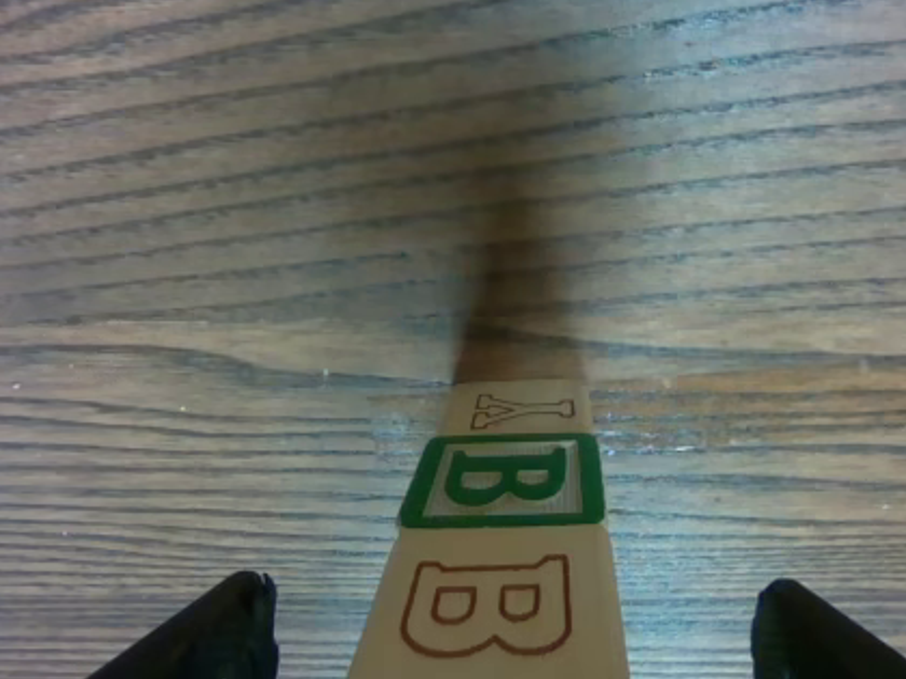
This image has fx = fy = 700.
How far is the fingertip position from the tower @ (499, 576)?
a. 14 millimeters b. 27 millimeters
a.
